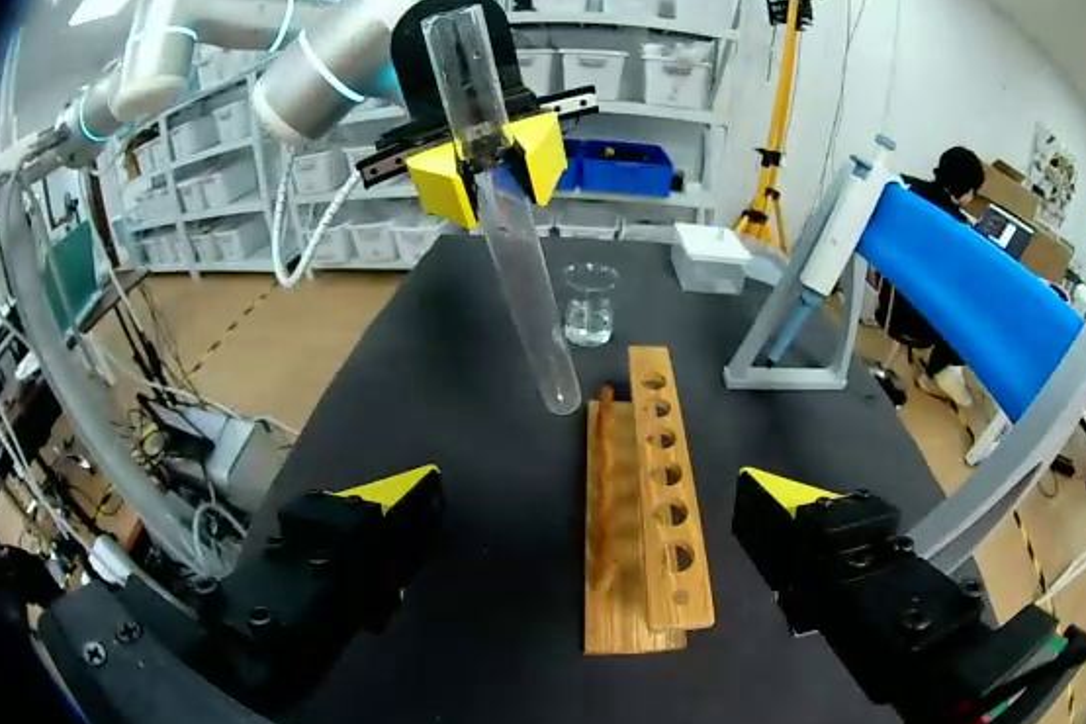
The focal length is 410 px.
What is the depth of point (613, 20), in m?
1.410
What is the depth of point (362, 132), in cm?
210.7
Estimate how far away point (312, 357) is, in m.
1.571
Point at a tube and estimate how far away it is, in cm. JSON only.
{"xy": [476, 110], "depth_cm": 11.7}
